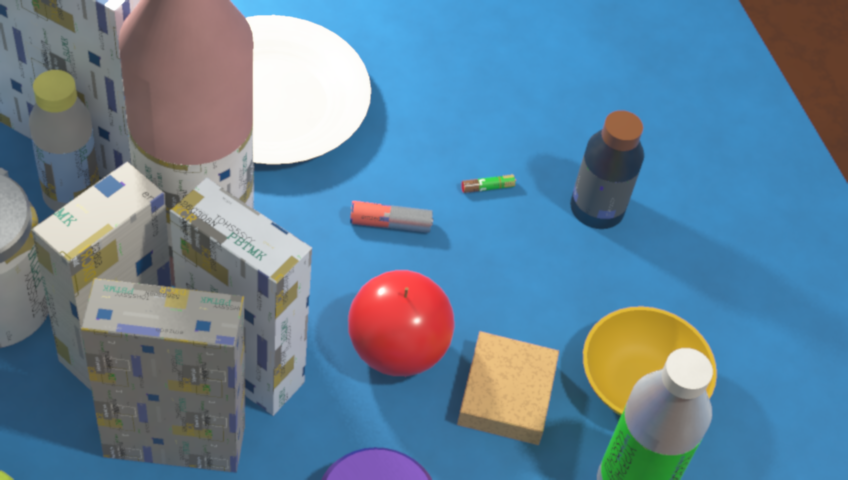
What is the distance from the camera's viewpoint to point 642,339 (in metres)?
1.120

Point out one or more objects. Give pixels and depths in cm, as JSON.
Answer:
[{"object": "box", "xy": [509, 388], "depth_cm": 106.9}]

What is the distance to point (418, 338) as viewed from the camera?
104.0 centimetres

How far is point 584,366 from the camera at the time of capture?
1076mm

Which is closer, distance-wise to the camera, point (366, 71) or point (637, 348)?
point (637, 348)

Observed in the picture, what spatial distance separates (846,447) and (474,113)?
0.414m

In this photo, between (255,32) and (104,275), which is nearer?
(104,275)

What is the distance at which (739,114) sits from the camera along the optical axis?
1280mm

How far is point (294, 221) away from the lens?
1165 mm

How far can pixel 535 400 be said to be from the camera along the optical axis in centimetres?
106.6

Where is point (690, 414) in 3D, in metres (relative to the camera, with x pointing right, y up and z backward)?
(0.173, -0.113, -0.939)

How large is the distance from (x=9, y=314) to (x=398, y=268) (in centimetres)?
29.9

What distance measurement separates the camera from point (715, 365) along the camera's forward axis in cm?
108.8

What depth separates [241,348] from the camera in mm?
944

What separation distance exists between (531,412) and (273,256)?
24.6cm

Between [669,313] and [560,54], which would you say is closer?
[669,313]

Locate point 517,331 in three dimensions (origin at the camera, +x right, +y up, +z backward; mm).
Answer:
(73, -71, -1125)

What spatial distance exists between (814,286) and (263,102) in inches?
18.97
